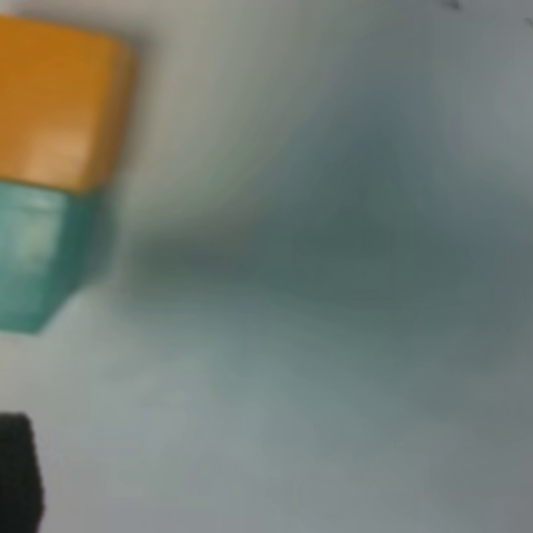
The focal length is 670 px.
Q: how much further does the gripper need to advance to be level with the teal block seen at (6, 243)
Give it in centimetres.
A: About 6.6 cm along the axis.
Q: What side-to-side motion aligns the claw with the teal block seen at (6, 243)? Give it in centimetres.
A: Probably 7.5 cm to the left.
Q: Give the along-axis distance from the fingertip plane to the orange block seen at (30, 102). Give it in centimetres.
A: 7.3 cm.
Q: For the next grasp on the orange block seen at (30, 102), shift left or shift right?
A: Hmm, left.
